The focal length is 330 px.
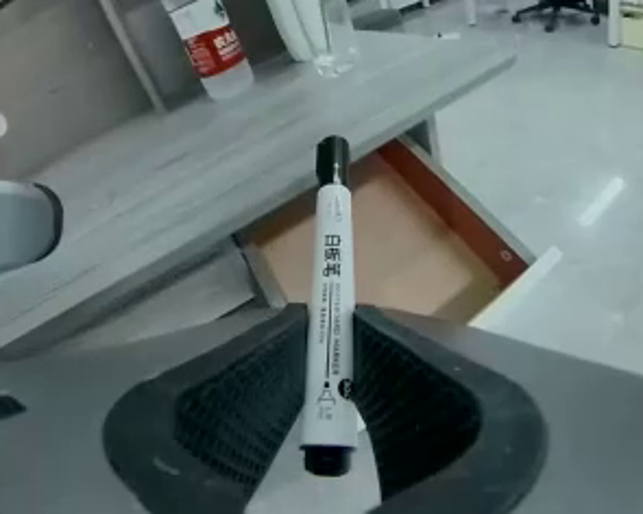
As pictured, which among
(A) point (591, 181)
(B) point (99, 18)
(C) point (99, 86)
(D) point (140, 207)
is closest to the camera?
(D) point (140, 207)

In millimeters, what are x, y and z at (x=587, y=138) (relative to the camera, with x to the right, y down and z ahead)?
(1065, -395, 1029)

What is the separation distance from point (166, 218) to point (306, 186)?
4.06 inches

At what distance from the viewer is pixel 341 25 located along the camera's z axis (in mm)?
275

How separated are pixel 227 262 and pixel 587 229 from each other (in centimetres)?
105.1

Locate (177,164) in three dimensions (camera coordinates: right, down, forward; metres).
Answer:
(-0.132, -0.078, 0.277)

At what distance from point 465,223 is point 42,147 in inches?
26.51

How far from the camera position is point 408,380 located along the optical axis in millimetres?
86

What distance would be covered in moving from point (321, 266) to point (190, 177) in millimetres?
173

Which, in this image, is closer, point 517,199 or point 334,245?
point 334,245

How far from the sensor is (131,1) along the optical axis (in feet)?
1.231

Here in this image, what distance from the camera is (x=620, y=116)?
39.85 inches

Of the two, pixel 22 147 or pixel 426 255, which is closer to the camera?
pixel 426 255

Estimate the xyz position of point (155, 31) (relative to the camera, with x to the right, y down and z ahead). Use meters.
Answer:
(-0.286, -0.354, 0.422)

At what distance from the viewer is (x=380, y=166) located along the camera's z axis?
36.4cm

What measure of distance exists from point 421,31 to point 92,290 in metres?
3.131

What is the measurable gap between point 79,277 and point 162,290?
0.063m

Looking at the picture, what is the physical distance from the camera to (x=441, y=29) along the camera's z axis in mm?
2249

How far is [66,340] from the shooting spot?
0.229 meters

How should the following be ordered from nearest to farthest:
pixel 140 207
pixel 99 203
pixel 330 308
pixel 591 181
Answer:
pixel 330 308 < pixel 140 207 < pixel 99 203 < pixel 591 181

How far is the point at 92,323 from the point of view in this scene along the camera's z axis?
23.4 centimetres

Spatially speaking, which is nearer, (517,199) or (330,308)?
(330,308)

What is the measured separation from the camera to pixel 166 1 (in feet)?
0.898
